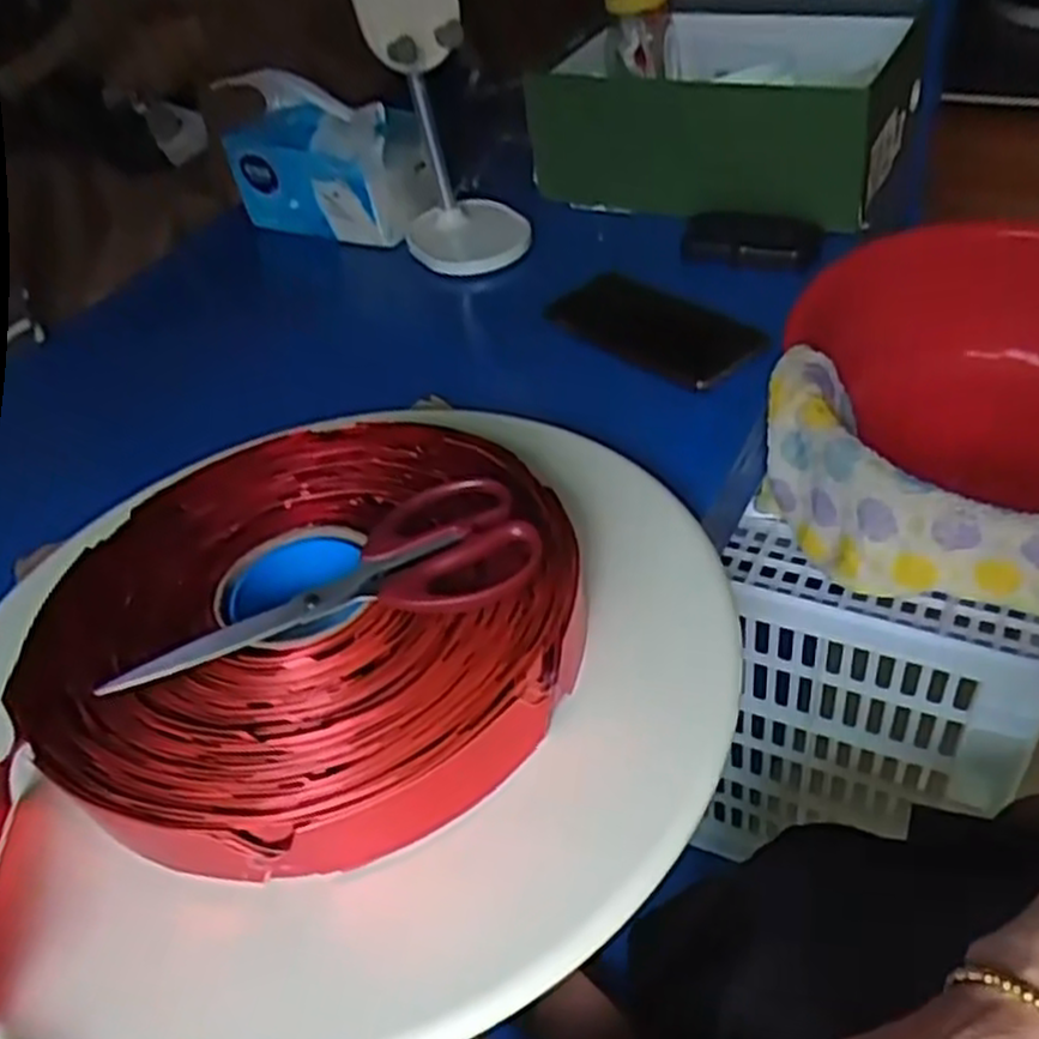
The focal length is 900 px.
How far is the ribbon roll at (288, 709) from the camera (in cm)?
44.3
